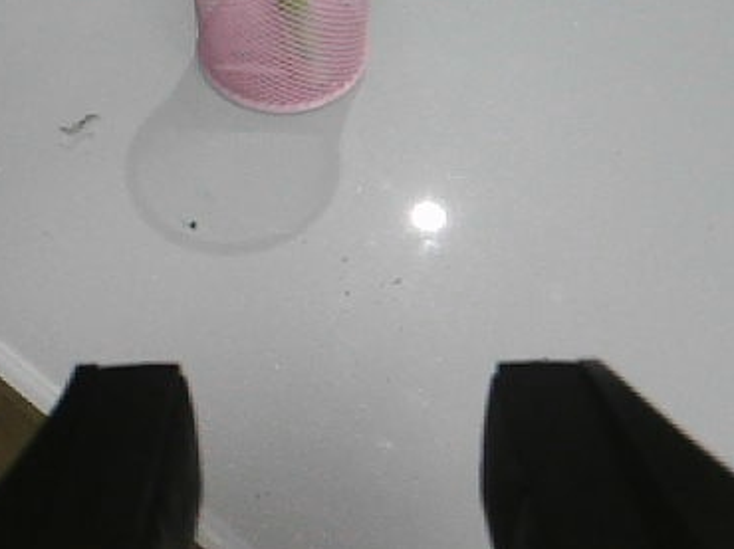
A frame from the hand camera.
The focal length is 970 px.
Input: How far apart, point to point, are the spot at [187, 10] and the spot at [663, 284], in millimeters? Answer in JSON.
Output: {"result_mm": 255}
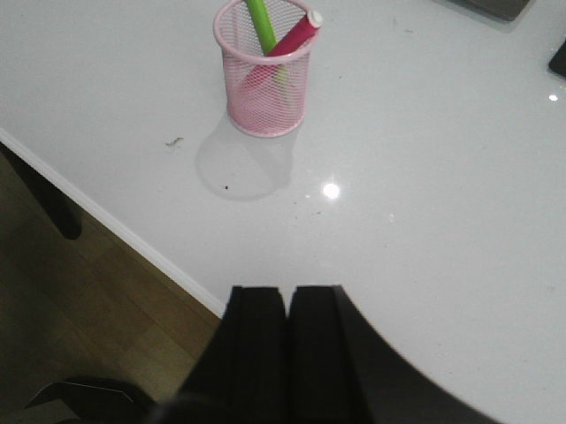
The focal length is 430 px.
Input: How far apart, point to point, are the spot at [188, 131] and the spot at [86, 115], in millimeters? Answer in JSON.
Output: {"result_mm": 107}
